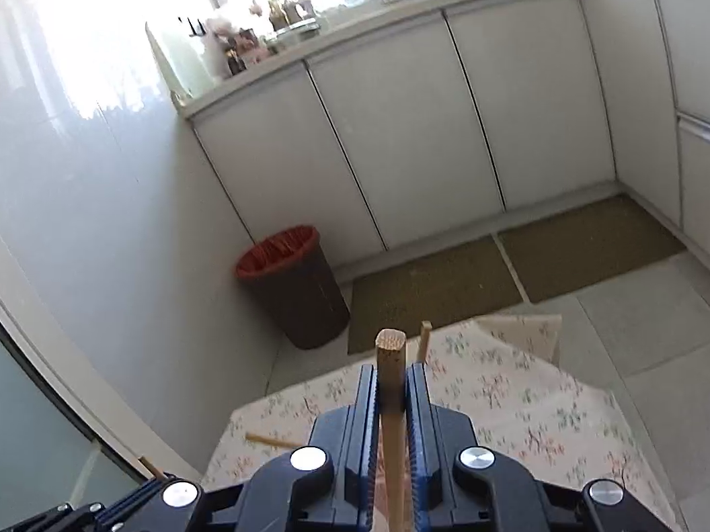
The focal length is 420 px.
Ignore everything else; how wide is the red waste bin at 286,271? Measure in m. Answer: 0.221m
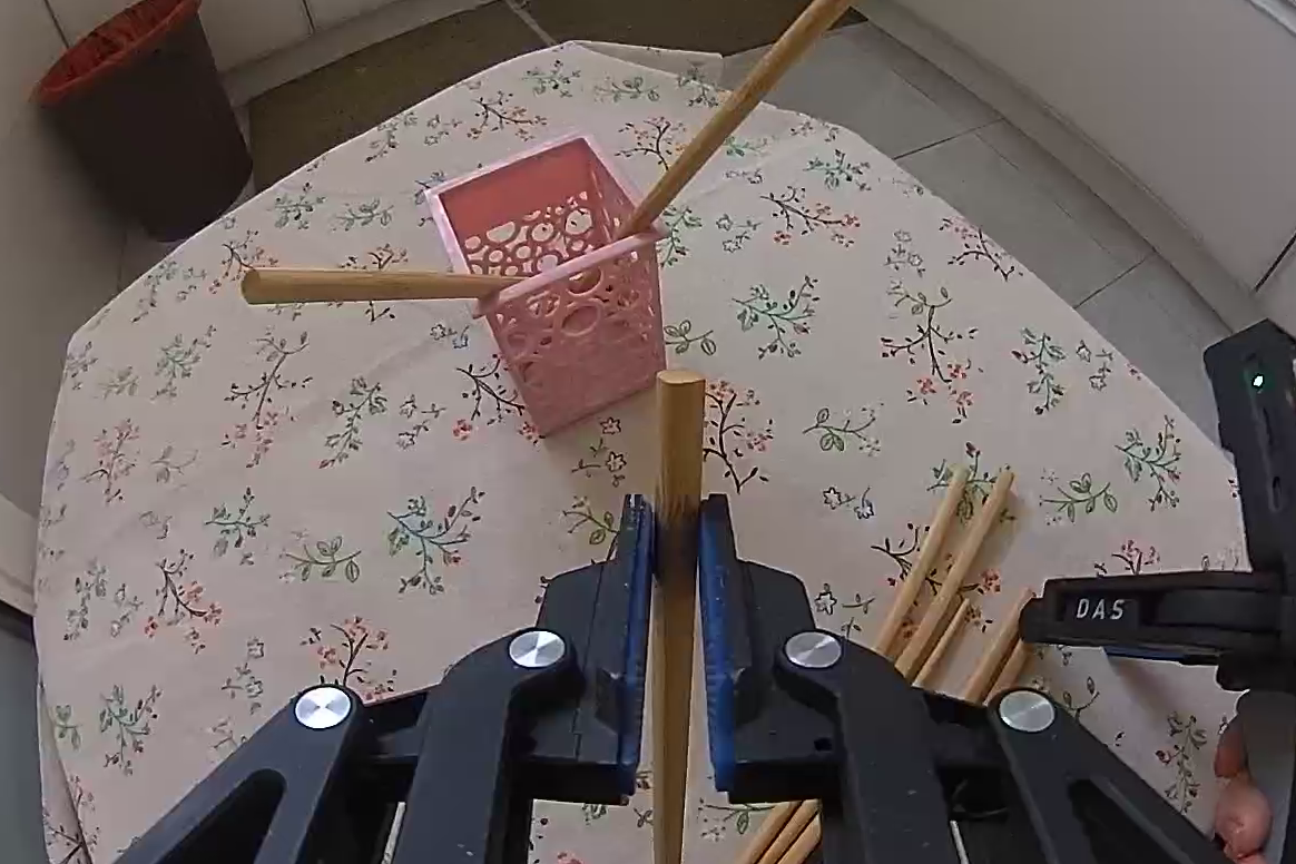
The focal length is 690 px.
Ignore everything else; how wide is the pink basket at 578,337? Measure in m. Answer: 0.071m
